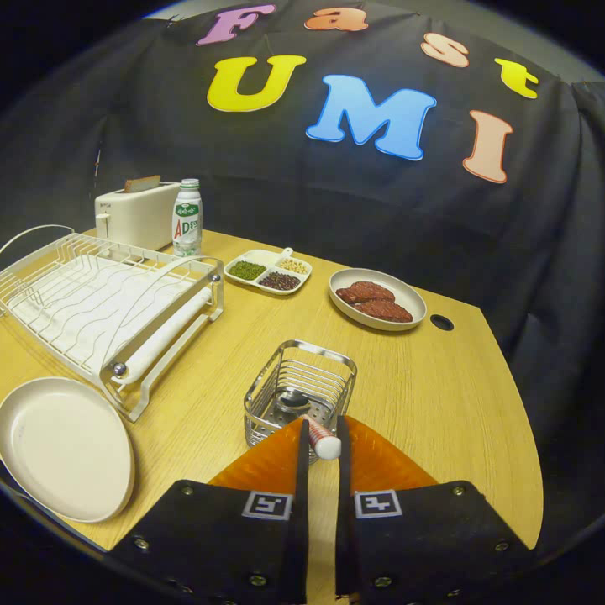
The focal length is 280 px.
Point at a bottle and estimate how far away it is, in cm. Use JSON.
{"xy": [189, 200], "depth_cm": 42.4}
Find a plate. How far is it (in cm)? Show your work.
Pixel: (345, 276)
Edges: (330, 284), (425, 316)
Apparent span = sqrt((425 - 330)**2 + (316 - 284)**2) = 100 px
True span ~ 19.9 cm
Distance from the camera = focal length * true span / apparent span = 280 * 19.9 / 100 = 55.7 cm
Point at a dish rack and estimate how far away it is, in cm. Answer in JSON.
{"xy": [103, 297], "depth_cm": 33.6}
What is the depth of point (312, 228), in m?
0.79
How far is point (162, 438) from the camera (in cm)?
20.9
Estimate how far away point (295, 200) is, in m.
0.75
